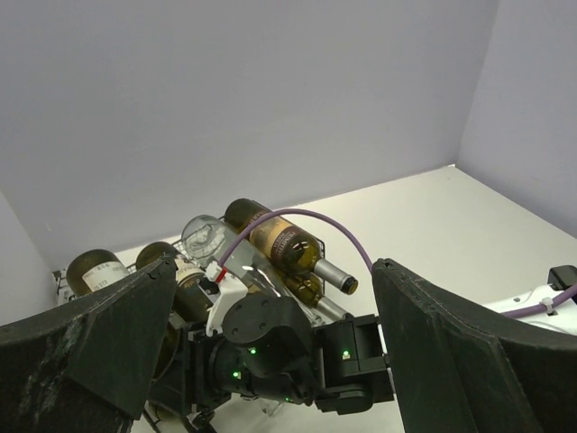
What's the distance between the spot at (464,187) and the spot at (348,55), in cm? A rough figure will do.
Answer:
The spot at (464,187) and the spot at (348,55) are 53 centimetres apart.
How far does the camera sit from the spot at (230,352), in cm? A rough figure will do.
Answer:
In camera coordinates, the spot at (230,352) has a depth of 36 centimetres.
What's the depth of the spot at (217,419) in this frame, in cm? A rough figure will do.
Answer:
Looking through the camera, the spot at (217,419) is about 53 centimetres away.
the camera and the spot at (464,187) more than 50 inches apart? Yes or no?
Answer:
No.
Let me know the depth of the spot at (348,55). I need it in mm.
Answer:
The distance between the lens and the spot at (348,55) is 813 millimetres.
